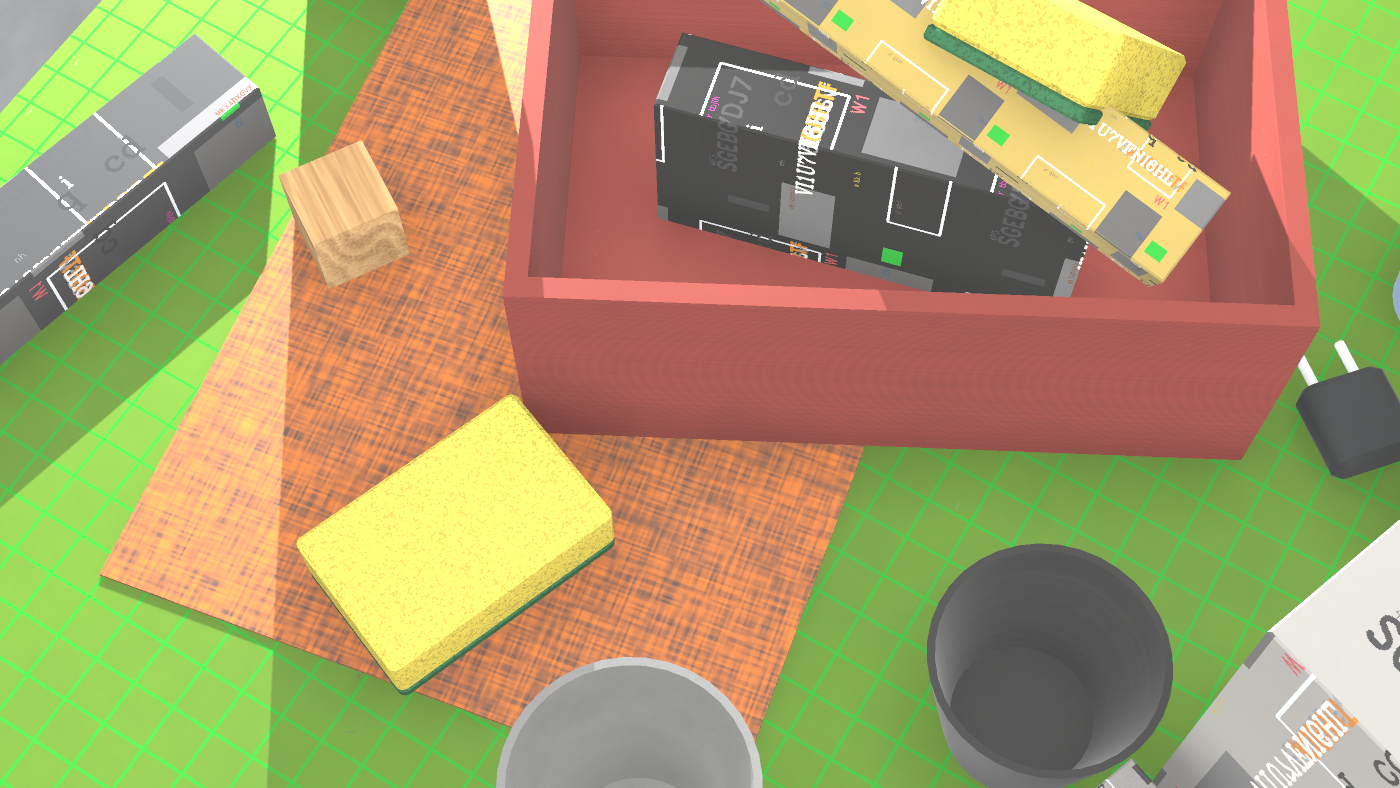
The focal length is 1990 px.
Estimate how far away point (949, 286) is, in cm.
85.9
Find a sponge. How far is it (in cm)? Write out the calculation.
Pixel: (458, 543)
Edges: (346, 621), (569, 460)
Apparent size = sqrt((569 - 346)**2 + (621 - 460)**2) = 275 px
Physical size ~ 10.8 cm
Distance = focal length * physical size / apparent size = 1990 * 10.8 / 275 = 78.2 cm
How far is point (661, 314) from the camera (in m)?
0.743
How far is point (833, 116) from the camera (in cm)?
80.2
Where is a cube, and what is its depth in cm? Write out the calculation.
Pixel: (345, 214)
Edges: (321, 157), (370, 270)
Apparent size = sqrt((370 - 321)**2 + (270 - 157)**2) = 123 px
Physical size ~ 5.3 cm
Distance = focal length * physical size / apparent size = 1990 * 5.3 / 123 = 85.7 cm
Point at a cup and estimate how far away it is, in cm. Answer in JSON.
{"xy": [1046, 667], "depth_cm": 79.6}
